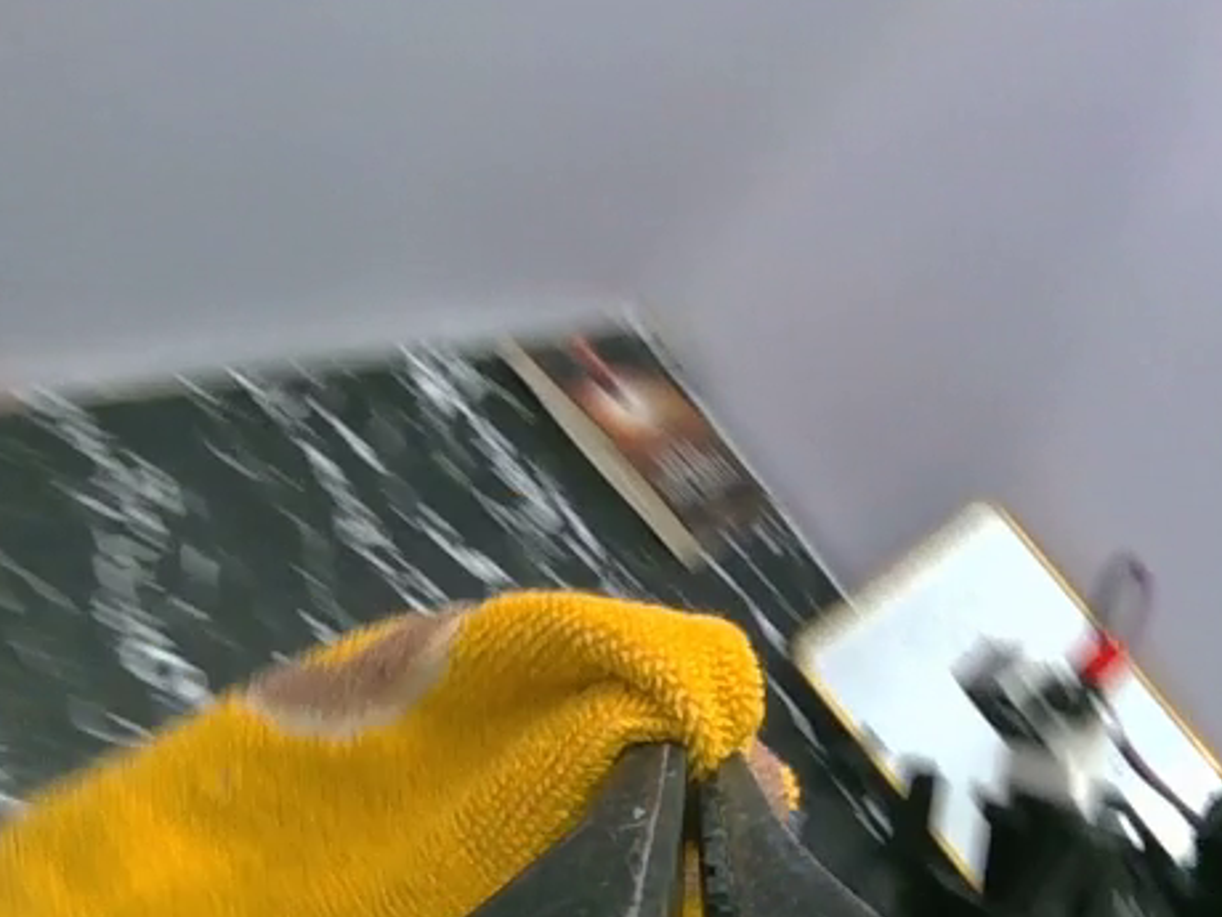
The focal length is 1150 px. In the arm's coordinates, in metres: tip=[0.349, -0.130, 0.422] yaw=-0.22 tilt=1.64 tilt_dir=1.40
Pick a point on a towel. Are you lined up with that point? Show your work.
Towel: at (314, 822)
Going straight down, the gripper lands at: (689, 753)
Gap right in the picture ≈ -0.035 m
Gap up in the picture ≈ -0.004 m
Picture right, in the arm's axes = (cos(yaw), sin(yaw)) = (cos(-0.22), sin(-0.22)) = (0.976, -0.218)
Picture up, in the arm's axes = (-sin(yaw), cos(yaw)) = (0.218, 0.976)
Move = gap right × picture right + gap up × picture up = -0.035 × (0.976, -0.218) + (-0.004) × (0.218, 0.976) = (-0.035, 0.004) m
New position = tip + move = (0.349, -0.130) + (-0.035, 0.004) = (0.314, -0.126) m
Length of the move = √((-0.035)² + 0.004²) = 0.035 m
Lined up (within 0.02 m)? 0.035 ≥ 0.02, so no
